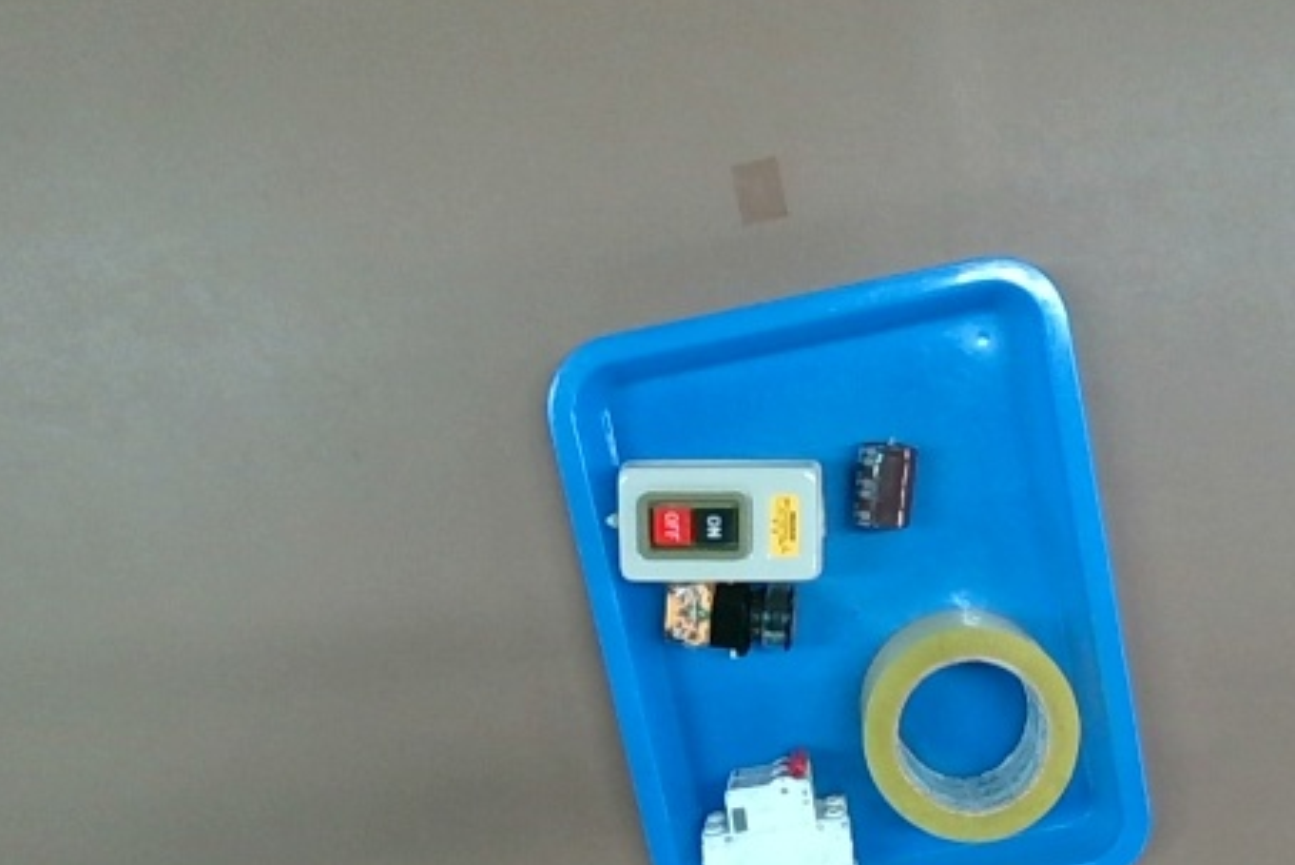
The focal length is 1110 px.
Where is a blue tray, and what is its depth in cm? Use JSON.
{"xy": [948, 361], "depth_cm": 57.0}
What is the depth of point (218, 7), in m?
0.545
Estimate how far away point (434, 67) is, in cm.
54.9
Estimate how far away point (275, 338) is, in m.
0.570
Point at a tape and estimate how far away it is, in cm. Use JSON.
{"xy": [979, 809], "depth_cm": 56.3}
